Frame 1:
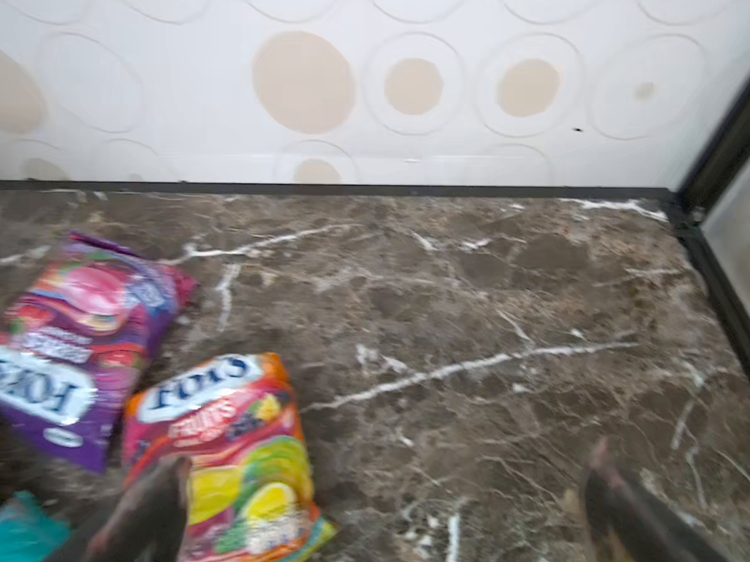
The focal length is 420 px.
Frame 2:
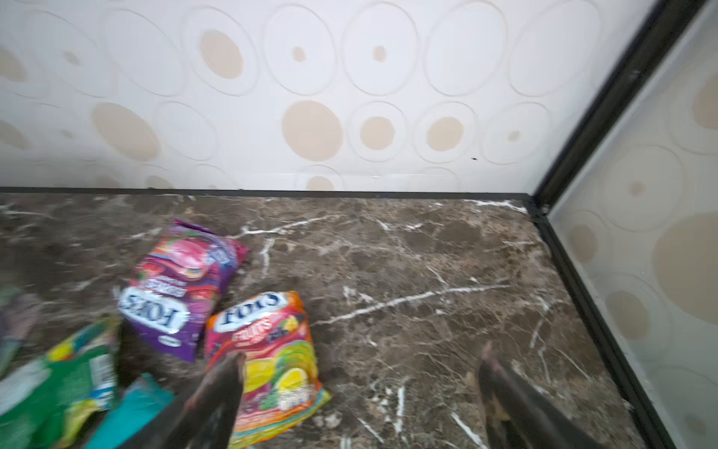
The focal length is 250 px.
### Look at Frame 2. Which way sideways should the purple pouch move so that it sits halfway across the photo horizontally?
Right

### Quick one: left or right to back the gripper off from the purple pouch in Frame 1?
Right

